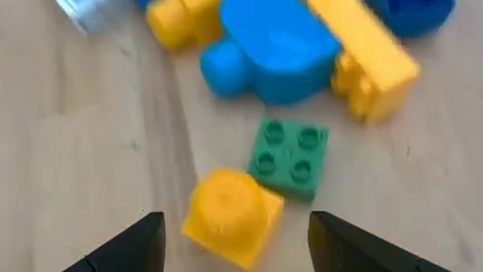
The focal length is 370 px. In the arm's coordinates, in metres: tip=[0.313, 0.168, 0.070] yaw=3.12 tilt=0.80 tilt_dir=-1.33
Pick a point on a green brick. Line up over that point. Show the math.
Green brick: at (290, 155)
Going straight down, the gripper lands at: (248, 240)
Offset right in the picture ≈ 0.017 m
Offset up in the picture ≈ 0.042 m
Picture right, in the arm's axes = (cos(yaw), sin(yaw)) = (cos(3.12), sin(3.12)) = (-1.000, 0.022)
Picture up, in the arm's axes = (-sin(yaw), cos(yaw)) = (-0.022, -1.000)
Move = offset right × picture right + offset up × picture up = 0.017 × (-1.000, 0.022) + 0.042 × (-0.022, -1.000) = (-0.018, -0.042) m
Goal = tip + move = (0.313, 0.168) + (-0.018, -0.042) = (0.295, 0.126) m
Length of the move = √((-0.018)² + (-0.042)²) = 0.046 m
Lined up before moving (within 0.02 m)? 0.046 ≥ 0.02, so no
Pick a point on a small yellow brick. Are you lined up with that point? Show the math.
Small yellow brick: at (231, 218)
Going straight down, the gripper lands at: (248, 240)
Offset right in the picture ≈ -0.004 m
Offset up in the picture ≈ 0.006 m
Picture right, in the arm's axes = (cos(yaw), sin(yaw)) = (cos(3.12), sin(3.12)) = (-1.000, 0.022)
Picture up, in the arm's axes = (-sin(yaw), cos(yaw)) = (-0.022, -1.000)
Move = offset right × picture right + offset up × picture up = -0.004 × (-1.000, 0.022) + 0.006 × (-0.022, -1.000) = (0.004, -0.006) m
Goal = tip + move = (0.313, 0.168) + (0.004, -0.006) = (0.317, 0.162) m
Length of the move = √(0.004² + (-0.006)²) = 0.007 m
Lined up (within 0.02 m)? 0.007 < 0.02, so yes
